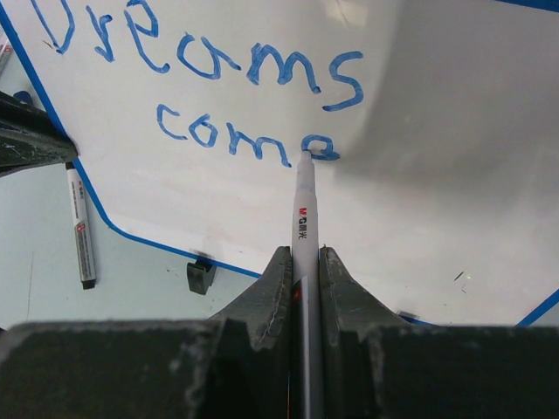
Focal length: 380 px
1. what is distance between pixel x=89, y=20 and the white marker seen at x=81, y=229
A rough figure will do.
About 20 cm, straight-line.
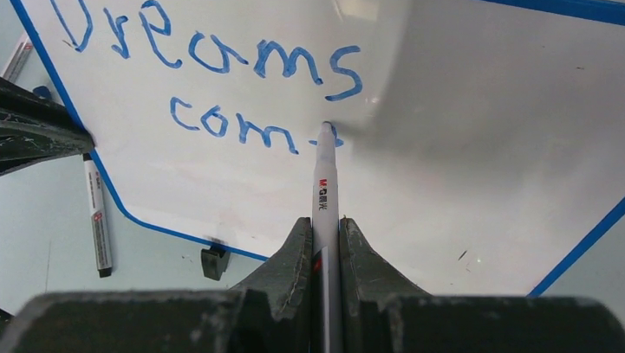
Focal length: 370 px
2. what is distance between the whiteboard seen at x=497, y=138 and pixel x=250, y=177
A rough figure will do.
About 13 cm, straight-line.
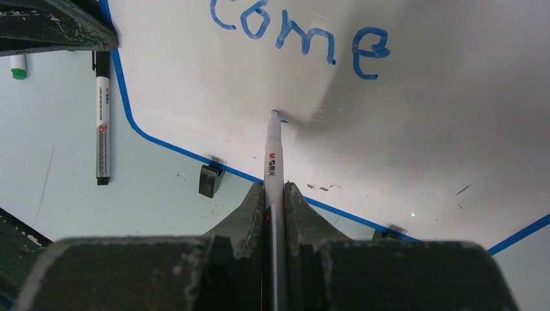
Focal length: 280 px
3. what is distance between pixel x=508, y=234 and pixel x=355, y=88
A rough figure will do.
About 15 cm, straight-line.
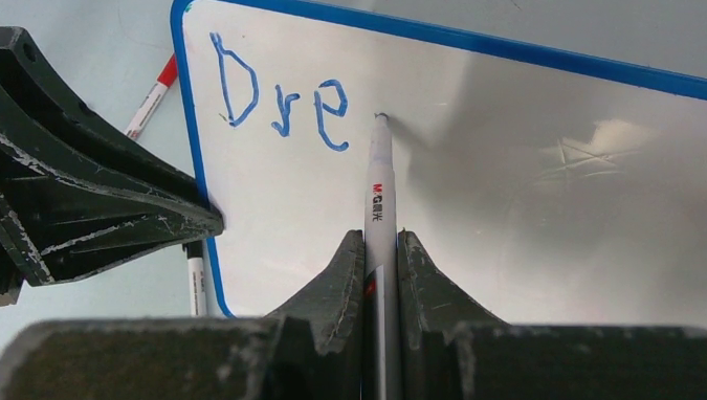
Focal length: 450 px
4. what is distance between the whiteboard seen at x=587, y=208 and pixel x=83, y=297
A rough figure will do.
About 36 cm, straight-line.
